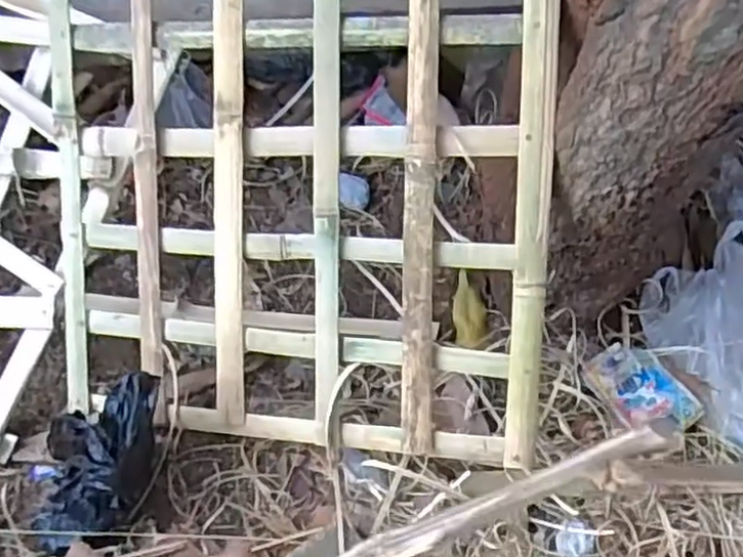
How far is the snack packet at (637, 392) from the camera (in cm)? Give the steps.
Endpoints: (601, 352), (683, 431)
Actual span ≈ 13.3 cm
Span in the image = √((683 - 601)² + (431 - 352)²) = 114 px
Focal length ≈ 740 px
Depth = focal length · actual span / span in the image = 740 · 13.3 / 114 = 86.3 cm
